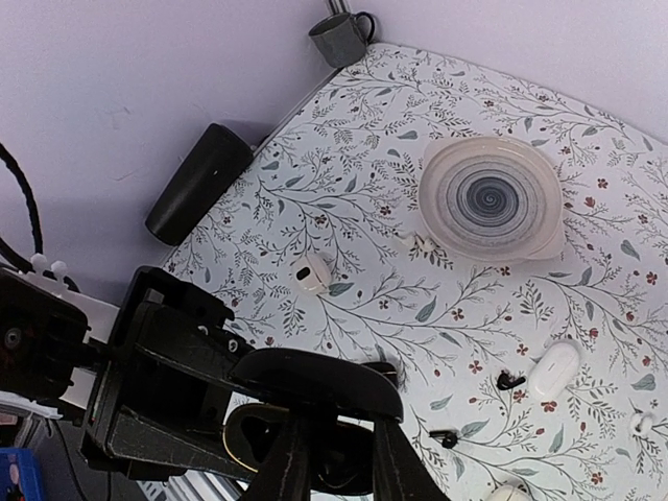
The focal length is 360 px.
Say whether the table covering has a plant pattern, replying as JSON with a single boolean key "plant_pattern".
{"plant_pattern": true}
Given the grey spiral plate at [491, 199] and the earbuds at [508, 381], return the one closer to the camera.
The earbuds
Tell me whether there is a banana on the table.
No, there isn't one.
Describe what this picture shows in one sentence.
A black gripper reaches over a table with a floral-patterned covering, where a spiral-patterned dish, a grey mug, a black cylinder and several small black and white earbud items are spread out.
